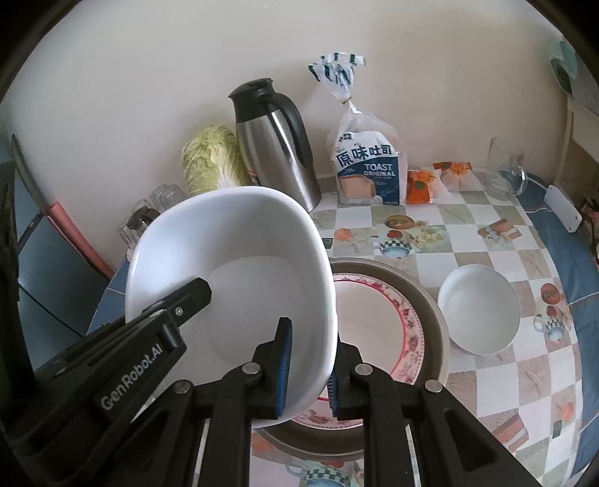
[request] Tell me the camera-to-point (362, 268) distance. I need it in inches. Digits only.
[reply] 10.9
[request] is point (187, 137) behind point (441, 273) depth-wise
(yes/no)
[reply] Yes
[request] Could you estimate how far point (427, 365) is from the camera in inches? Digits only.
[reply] 7.1
